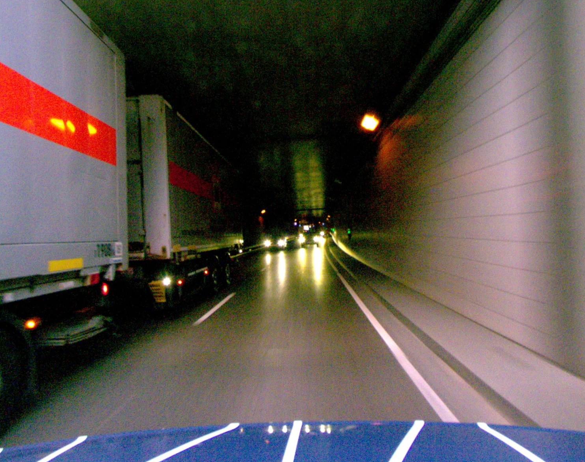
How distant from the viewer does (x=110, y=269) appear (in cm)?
427

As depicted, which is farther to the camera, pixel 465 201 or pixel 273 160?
pixel 273 160

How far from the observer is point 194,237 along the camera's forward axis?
7.60 meters

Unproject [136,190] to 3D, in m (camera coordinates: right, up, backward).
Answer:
(-2.60, 0.66, -6.09)

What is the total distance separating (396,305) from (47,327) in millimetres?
5584

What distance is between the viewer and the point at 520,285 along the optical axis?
3.90 metres

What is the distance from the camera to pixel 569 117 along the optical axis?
119 inches

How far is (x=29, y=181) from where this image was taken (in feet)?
10.0

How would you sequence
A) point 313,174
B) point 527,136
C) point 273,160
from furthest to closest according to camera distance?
point 313,174
point 273,160
point 527,136

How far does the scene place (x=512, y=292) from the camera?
406 cm

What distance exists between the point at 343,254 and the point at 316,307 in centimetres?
1338

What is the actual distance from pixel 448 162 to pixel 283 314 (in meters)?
4.27

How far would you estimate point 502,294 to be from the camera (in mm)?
4278

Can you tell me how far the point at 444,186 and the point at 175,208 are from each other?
4.60 meters

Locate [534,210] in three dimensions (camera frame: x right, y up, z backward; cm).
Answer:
(242, 20, -356)

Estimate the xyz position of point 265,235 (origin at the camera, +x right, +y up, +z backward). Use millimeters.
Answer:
(-3456, -611, -45789)

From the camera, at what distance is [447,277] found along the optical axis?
233 inches

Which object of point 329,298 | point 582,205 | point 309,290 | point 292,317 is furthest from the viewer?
point 309,290

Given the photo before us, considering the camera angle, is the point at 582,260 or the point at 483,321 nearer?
the point at 582,260

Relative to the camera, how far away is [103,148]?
4.21 metres

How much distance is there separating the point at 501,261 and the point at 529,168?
1.20 m

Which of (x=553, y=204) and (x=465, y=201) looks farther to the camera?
(x=465, y=201)

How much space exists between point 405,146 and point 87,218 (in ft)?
20.7
